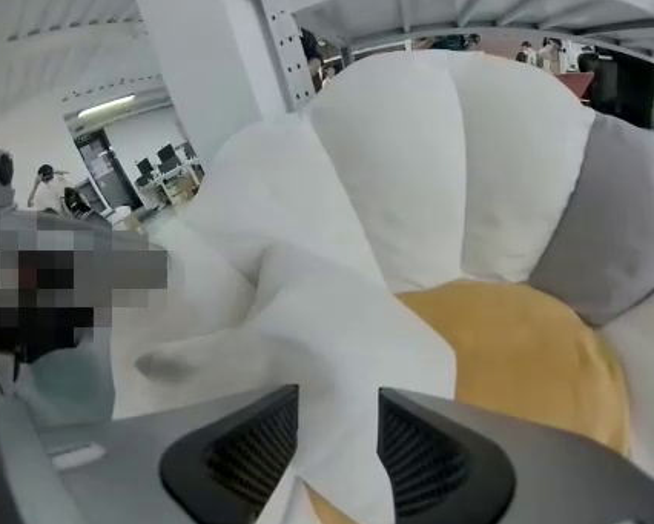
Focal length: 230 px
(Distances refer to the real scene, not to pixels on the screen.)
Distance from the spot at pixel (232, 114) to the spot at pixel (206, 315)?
Estimated: 39.2 centimetres.
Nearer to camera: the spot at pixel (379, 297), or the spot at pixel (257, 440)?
That's the spot at pixel (257, 440).
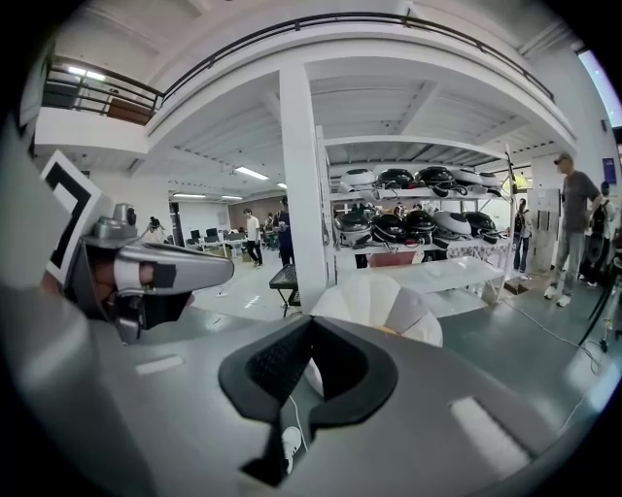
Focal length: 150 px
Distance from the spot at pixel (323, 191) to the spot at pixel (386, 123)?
Estimated: 223.4 centimetres.
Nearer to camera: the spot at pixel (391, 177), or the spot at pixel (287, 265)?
That's the spot at pixel (391, 177).
